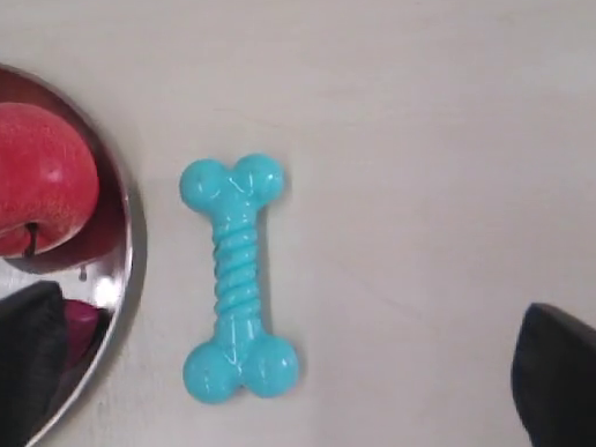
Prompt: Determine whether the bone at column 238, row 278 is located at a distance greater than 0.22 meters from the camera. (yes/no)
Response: Yes

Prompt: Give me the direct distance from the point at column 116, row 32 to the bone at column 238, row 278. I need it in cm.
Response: 19.3 centimeters

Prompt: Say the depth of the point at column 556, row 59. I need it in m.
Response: 0.353 meters

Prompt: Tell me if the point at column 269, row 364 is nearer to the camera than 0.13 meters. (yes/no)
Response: No

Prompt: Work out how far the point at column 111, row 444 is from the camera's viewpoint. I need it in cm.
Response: 31.5 centimeters

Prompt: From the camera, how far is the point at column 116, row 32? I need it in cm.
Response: 37.2 centimeters

